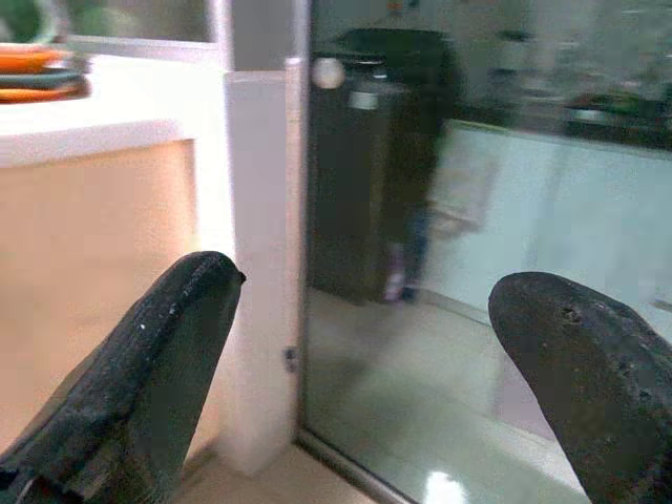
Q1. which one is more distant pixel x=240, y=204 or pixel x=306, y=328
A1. Pixel x=306, y=328

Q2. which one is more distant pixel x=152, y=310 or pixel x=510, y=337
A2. Pixel x=510, y=337

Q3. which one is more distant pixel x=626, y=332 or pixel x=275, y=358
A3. Pixel x=275, y=358

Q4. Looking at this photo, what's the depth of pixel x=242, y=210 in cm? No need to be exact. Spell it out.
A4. Seventy-one centimetres

